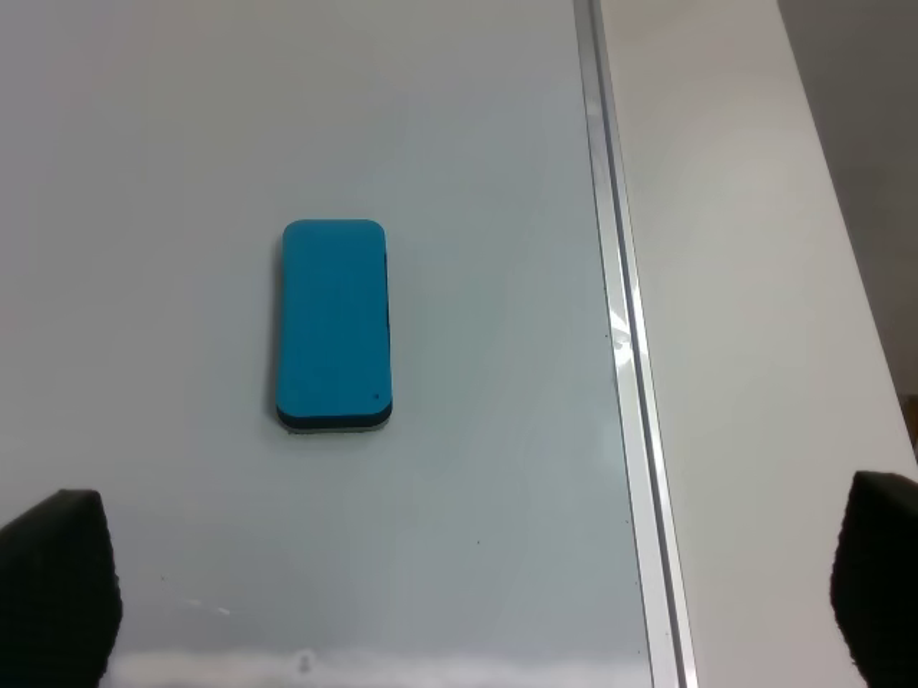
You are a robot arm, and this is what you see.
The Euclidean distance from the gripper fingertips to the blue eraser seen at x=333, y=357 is 299 millimeters.
